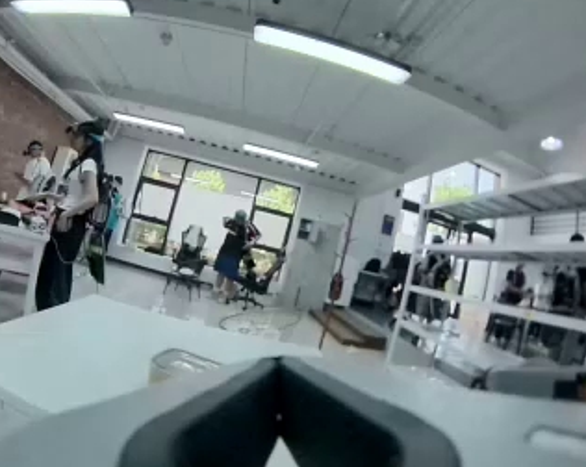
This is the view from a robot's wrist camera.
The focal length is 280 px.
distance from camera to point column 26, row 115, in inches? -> Roughly 112.3 in.
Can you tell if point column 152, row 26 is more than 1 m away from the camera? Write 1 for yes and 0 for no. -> 1
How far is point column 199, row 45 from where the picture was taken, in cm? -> Roughly 245.3 cm.
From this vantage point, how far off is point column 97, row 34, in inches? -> Roughly 89.0 in.
